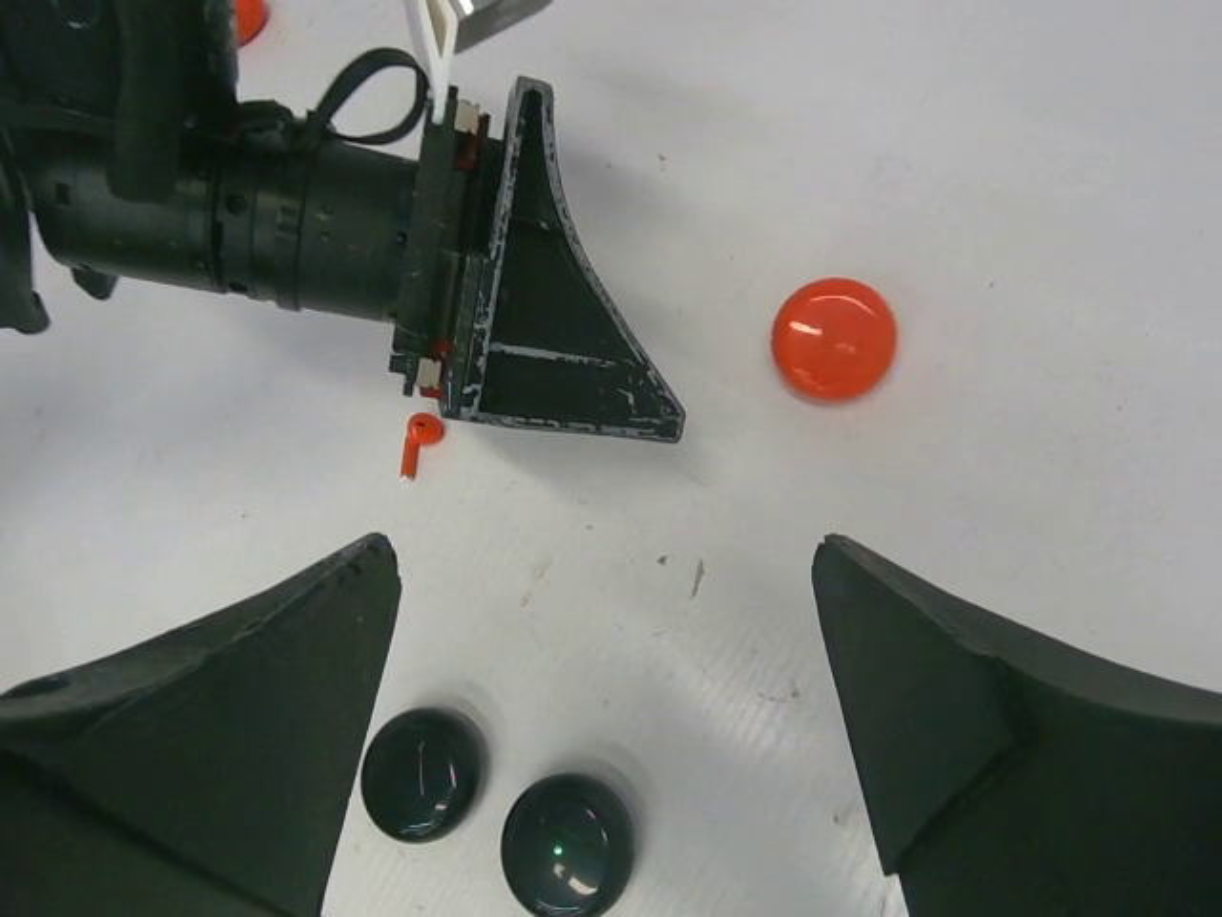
Determine whether the round red disc at x=833, y=329 is narrower than 3 cm. Return a boolean. Answer: False
What's the distance from my viewpoint to the round red disc at x=833, y=329? Answer: 30.4 cm.
